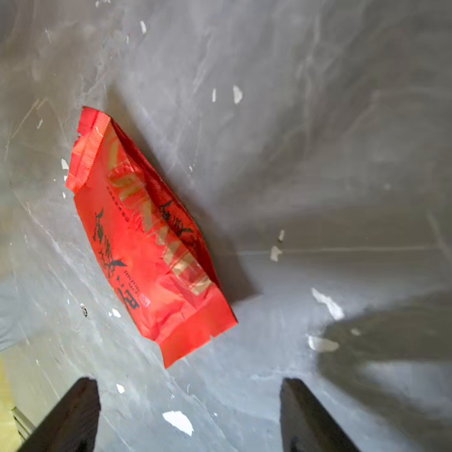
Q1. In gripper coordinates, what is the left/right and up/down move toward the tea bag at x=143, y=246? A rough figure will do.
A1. left 0.02 meters, up 0.02 meters

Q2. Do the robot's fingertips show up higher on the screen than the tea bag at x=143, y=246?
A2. no

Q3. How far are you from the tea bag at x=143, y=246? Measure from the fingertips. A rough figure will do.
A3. 0.05 meters

